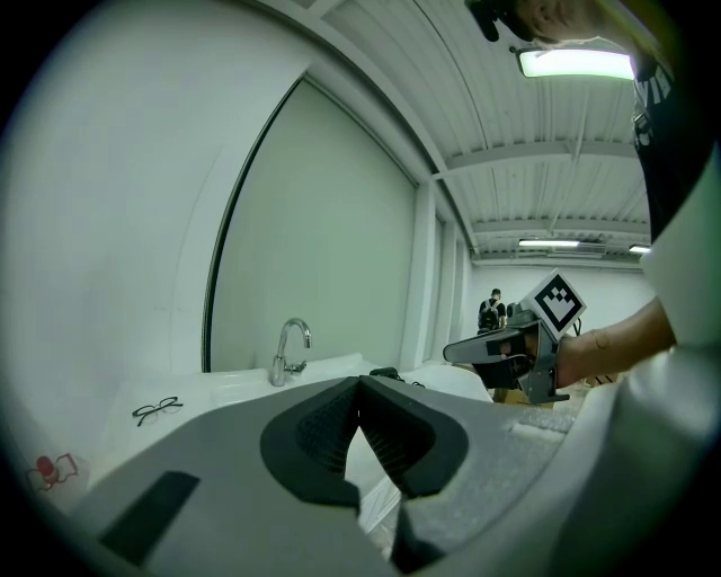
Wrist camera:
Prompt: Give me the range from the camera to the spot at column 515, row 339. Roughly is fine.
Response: Around 16 cm

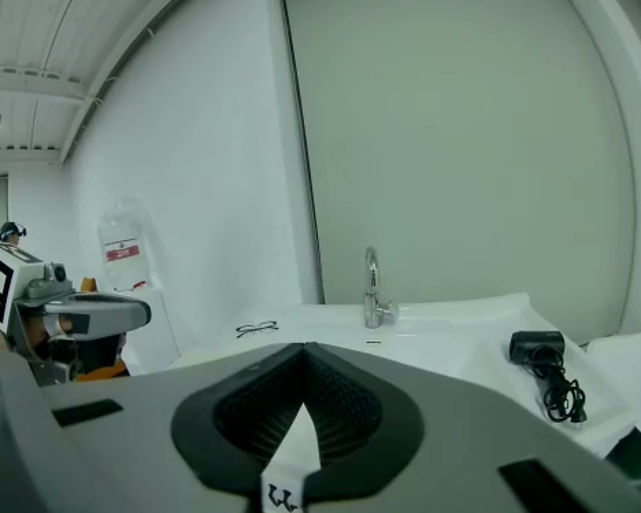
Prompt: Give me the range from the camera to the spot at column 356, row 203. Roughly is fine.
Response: Around 76 cm

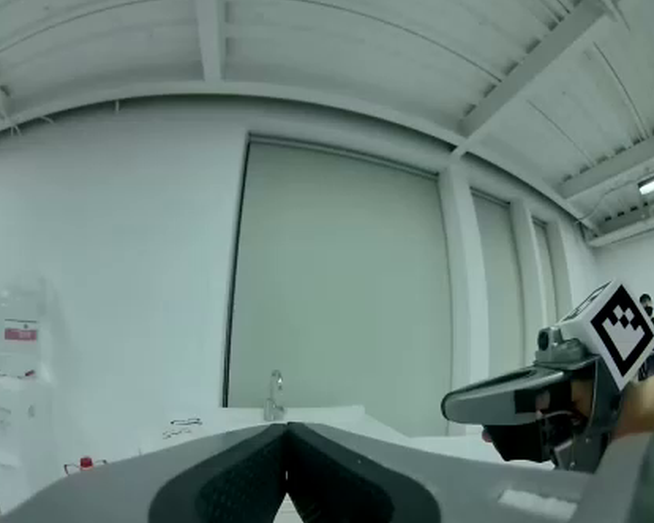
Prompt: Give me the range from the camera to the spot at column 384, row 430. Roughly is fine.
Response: Around 87 cm

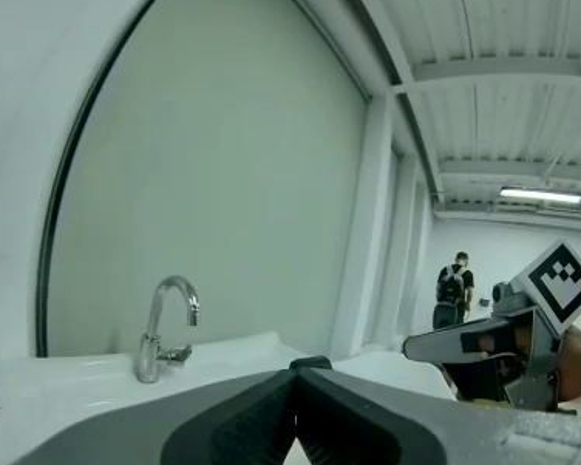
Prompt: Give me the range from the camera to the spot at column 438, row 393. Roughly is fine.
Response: Around 97 cm

